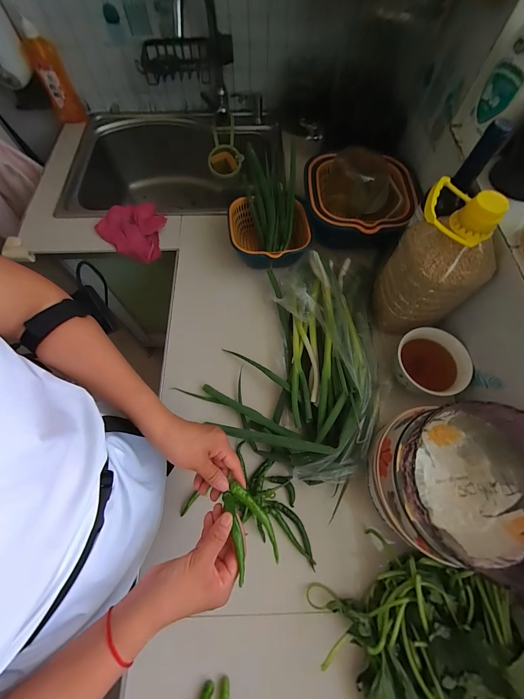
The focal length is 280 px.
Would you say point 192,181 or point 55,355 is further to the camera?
point 192,181

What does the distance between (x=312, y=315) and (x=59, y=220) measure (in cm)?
68.3

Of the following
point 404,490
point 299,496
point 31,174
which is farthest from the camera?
point 31,174

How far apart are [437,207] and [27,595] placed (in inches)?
26.60

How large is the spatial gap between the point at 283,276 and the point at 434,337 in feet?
1.021

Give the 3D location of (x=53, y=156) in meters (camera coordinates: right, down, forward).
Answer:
(-0.692, -0.640, 0.923)

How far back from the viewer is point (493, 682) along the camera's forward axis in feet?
1.021

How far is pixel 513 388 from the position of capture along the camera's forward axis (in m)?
0.476

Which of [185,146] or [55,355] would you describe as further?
[185,146]

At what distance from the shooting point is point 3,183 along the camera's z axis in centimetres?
81.4

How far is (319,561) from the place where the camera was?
0.470m

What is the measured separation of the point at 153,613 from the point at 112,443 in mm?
167

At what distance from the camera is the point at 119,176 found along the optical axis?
0.973m

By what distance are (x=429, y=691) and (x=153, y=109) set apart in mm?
1362

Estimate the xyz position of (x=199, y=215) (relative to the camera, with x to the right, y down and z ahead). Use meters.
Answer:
(-0.159, -0.340, 0.706)

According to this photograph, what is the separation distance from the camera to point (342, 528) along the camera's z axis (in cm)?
47.9

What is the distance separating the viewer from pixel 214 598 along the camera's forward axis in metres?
0.282

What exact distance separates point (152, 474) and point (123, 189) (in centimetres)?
103.0

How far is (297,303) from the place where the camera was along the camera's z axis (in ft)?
1.730

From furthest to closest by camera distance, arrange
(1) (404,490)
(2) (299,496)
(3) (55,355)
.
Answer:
(2) (299,496) > (1) (404,490) > (3) (55,355)

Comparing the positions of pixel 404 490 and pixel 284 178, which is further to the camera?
pixel 284 178

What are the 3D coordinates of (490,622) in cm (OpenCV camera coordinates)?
(29.0, 34.6, 35.2)

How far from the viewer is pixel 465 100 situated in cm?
49.6
